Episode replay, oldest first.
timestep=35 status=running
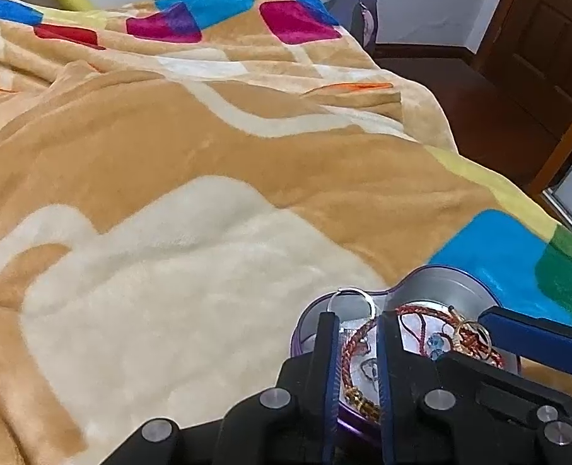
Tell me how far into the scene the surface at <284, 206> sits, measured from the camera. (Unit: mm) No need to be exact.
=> Around 235 mm.
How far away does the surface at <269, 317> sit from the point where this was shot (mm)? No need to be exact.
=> Around 188 mm.
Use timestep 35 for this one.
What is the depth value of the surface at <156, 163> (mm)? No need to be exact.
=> Around 224 mm.
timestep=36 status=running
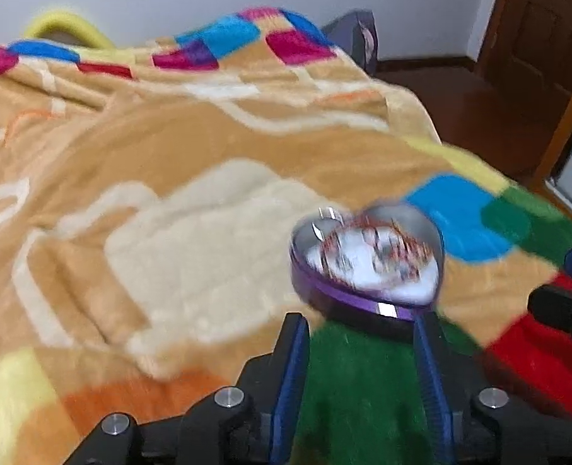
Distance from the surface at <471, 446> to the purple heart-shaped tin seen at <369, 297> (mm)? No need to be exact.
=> Around 149 mm.
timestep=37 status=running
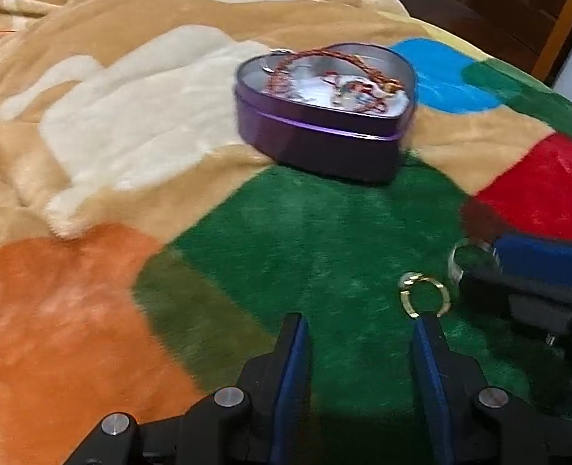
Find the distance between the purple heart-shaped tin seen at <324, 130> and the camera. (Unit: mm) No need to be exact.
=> Around 166 mm.
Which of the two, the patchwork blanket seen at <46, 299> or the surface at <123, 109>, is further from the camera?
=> The surface at <123, 109>.
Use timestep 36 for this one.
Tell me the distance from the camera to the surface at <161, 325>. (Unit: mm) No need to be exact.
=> Around 232 mm.
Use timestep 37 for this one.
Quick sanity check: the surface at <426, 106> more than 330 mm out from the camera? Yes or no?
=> No.
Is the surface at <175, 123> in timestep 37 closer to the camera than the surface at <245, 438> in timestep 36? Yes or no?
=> No.
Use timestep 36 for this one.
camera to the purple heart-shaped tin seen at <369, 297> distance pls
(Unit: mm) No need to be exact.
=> Around 208 mm.
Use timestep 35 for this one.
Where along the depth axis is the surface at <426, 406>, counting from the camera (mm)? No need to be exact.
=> Around 72 mm.
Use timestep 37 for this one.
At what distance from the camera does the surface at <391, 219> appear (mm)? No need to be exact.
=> Around 168 mm.
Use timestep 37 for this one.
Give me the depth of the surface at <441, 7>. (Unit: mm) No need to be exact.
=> Around 1656 mm.
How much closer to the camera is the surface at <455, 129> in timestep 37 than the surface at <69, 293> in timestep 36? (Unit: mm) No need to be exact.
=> 35 mm.
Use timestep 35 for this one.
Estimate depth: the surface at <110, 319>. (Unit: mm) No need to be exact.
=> Around 175 mm.
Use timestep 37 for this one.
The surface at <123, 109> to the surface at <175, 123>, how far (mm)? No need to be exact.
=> Around 44 mm.
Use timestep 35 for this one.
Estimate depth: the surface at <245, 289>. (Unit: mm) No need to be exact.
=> Around 196 mm.
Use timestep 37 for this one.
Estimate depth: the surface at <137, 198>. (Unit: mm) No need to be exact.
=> Around 175 mm.
